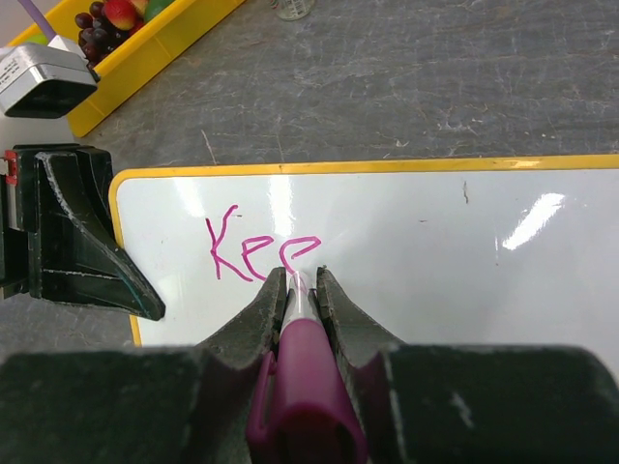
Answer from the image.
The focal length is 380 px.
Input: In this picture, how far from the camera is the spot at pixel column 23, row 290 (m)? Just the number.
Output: 0.247
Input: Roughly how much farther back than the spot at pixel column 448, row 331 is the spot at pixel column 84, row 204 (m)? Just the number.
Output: 0.053
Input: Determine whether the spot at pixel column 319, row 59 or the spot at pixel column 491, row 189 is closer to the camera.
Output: spot at pixel column 491, row 189
